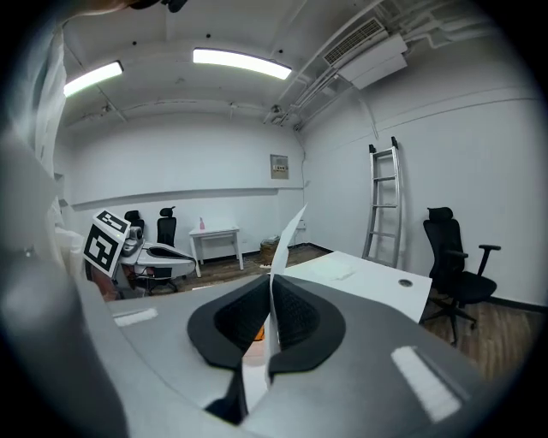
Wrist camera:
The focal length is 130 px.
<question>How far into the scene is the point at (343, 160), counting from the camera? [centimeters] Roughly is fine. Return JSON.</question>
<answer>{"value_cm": 183}</answer>
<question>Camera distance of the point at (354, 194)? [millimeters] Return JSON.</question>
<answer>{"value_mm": 1746}</answer>
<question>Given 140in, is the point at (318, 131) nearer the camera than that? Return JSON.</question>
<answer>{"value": true}</answer>
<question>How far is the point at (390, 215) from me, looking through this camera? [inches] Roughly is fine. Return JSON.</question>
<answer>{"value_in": 51}</answer>
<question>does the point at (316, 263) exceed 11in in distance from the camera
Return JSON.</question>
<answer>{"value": true}</answer>
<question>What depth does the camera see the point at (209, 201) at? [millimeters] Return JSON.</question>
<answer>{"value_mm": 2100}</answer>
